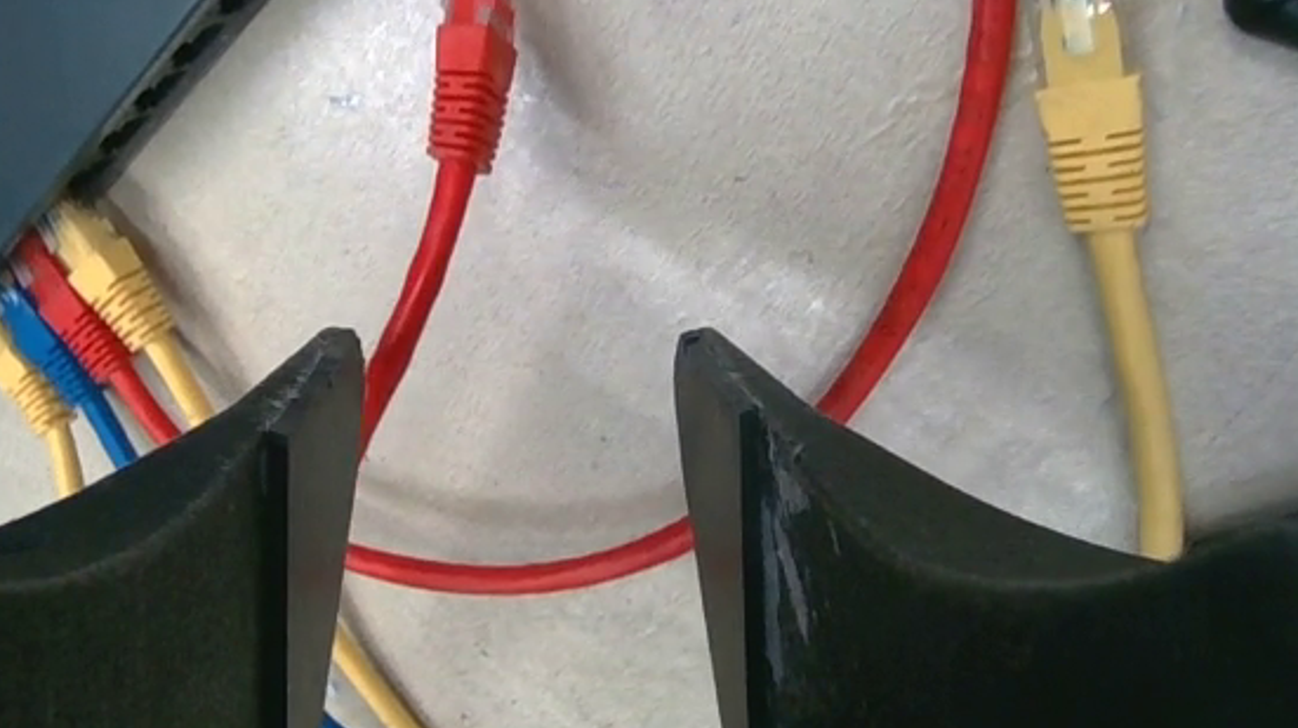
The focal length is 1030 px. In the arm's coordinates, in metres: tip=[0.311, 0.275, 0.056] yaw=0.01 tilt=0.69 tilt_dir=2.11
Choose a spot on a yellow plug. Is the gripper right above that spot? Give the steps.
Yellow plug: pixel (1089, 97)
Spot straight below the gripper: (617, 328)
Error right in the picture: about 0.071 m
Error up in the picture: about 0.046 m
Picture right, in the arm's axes = (cos(yaw), sin(yaw)) = (cos(0.01), sin(0.01)) = (1.000, 0.010)
Picture up, in the arm's axes = (-sin(yaw), cos(yaw)) = (-0.010, 1.000)
Move = error right * picture right + error up * picture up = 0.071 * (1.000, 0.010) + 0.046 * (-0.010, 1.000) = (0.071, 0.047) m
Target = tip + move = (0.311, 0.275) + (0.071, 0.047) = (0.382, 0.322) m
Length of the move = sqrt(0.071^2 + 0.047^2) = 0.085 m
Lined up (within 0.02 m)? 0.085 >= 0.02, so no
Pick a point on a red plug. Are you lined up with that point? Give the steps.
Red plug: pixel (71, 314)
Spot straight below the gripper: (617, 328)
Error right in the picture: about -0.121 m
Error up in the picture: about -0.007 m
Picture right, in the arm's axes = (cos(yaw), sin(yaw)) = (cos(0.01), sin(0.01)) = (1.000, 0.010)
Picture up, in the arm's axes = (-sin(yaw), cos(yaw)) = (-0.010, 1.000)
Move = error right * picture right + error up * picture up = -0.121 * (1.000, 0.010) + (-0.007) * (-0.010, 1.000) = (-0.121, -0.008) m
Target = tip + move = (0.311, 0.275) + (-0.121, -0.008) = (0.190, 0.267) m
Length of the move = sqrt((-0.121)^2 + (-0.008)^2) = 0.121 m
Lined up (within 0.02 m)? 0.121 >= 0.02, so no
